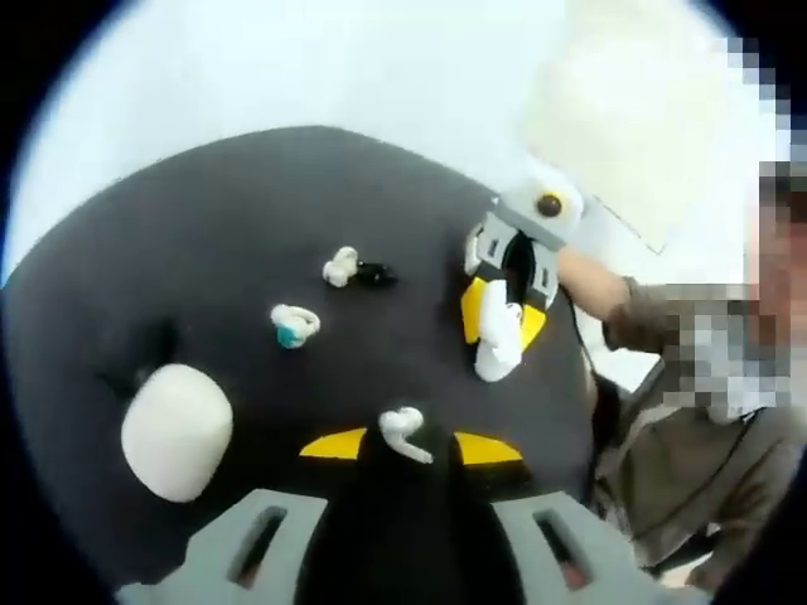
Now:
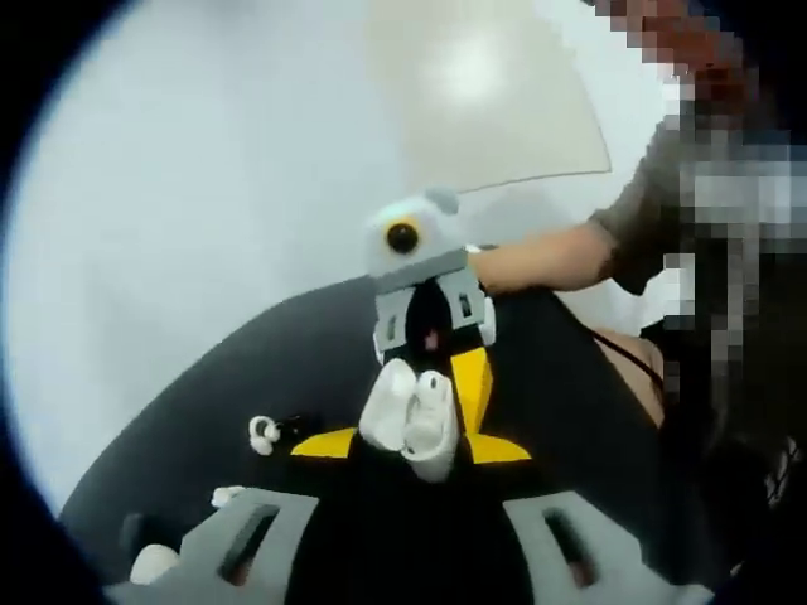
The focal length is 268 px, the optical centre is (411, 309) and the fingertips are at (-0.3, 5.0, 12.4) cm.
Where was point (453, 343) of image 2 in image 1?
[528, 295]
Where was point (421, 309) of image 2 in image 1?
[516, 248]
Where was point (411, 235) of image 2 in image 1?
[555, 209]
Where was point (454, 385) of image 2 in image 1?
[521, 324]
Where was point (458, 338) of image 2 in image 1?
[532, 295]
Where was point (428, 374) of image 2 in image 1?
[516, 307]
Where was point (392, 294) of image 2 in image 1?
[503, 223]
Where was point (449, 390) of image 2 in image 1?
[520, 325]
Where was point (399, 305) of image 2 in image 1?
[503, 235]
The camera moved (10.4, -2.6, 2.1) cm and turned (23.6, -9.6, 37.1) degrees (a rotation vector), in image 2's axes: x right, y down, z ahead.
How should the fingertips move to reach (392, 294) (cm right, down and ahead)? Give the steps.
In image 1: (503, 223)
Lens distortion: small
Corrected for the turn = (503, 223) rotated by (-23.6, 9.6, -37.1) degrees = (507, 277)
Shift in x = 507 - 392 = 115 px
Pixels from centre = 507 - 411 = 96 px
Depth = (focal length · move right - pixels from centre · move ahead) / shift = (268 · 10.4 - 96 · 2.1) / 115 = (2787.2 - 201.6) / 115 = 2585.6 / 115 = 22.5 cm
Right of the camera = (x - centre x) · depth / focal length = (392 - 411) · 22.5 / 268 = -1.6 cm
Down from the camera = (y - centre y) · depth / focal length = (294 - 309) · 22.5 / 268 = -1.3 cm
Offset = (right, down, depth) - fingertips = (-1.6, -1.3, 22.5) - (-0.3, 5.0, 12.4) = (-1.3, -6.3, 10.1) cm
Is that point where the fingertips would close? no
